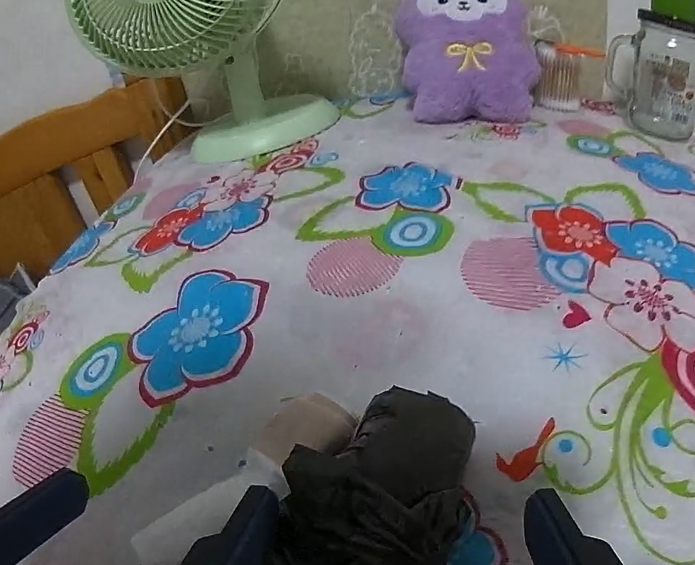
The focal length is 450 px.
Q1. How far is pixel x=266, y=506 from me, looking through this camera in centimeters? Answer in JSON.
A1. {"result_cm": 9.6}

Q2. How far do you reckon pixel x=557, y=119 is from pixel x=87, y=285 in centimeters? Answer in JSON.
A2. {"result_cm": 46.4}

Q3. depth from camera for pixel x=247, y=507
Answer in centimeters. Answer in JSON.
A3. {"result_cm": 9.5}

